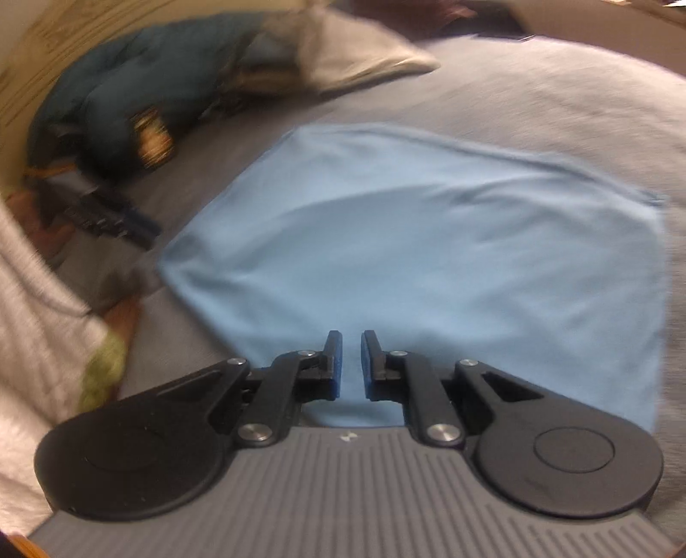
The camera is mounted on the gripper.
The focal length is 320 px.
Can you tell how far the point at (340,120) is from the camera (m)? 0.465 m
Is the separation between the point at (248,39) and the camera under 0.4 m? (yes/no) No
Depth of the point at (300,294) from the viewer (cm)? 24.3 cm
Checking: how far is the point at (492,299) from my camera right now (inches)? 7.5 in
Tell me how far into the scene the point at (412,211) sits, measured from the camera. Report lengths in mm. 265 mm
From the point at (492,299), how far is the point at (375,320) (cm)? 7.8 cm
